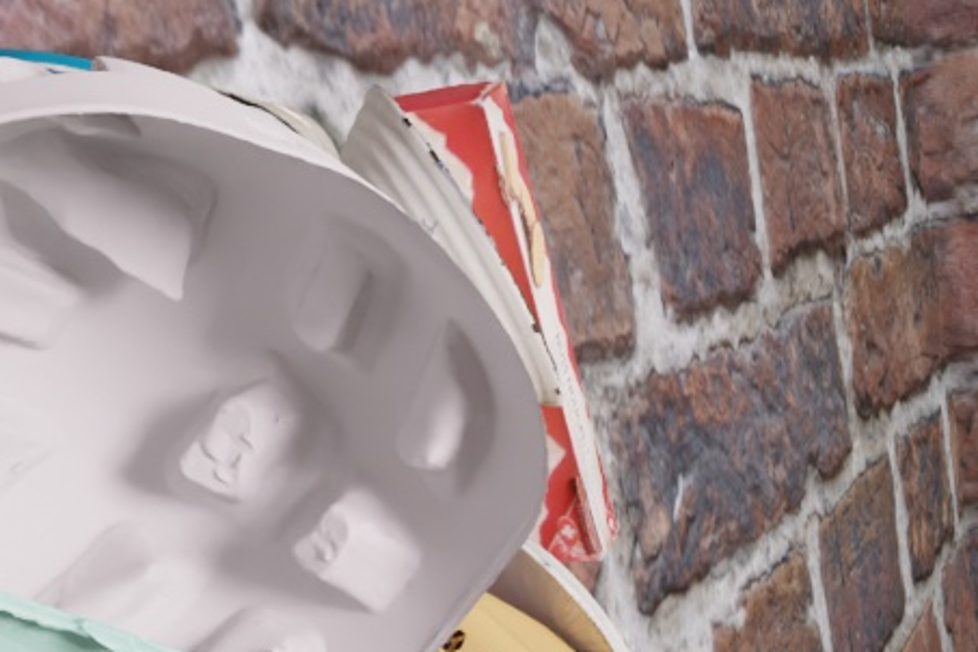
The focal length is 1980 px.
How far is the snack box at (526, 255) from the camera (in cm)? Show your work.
Opposite edges: (448, 85), (605, 551)
Physical span ≈ 26.8 cm
Span in the image = √((605 − 448)² + (551 − 85)²) = 492 px
Distance from the camera = focal length × physical span / span in the image = 1980 × 26.8 / 492 = 107.9 cm
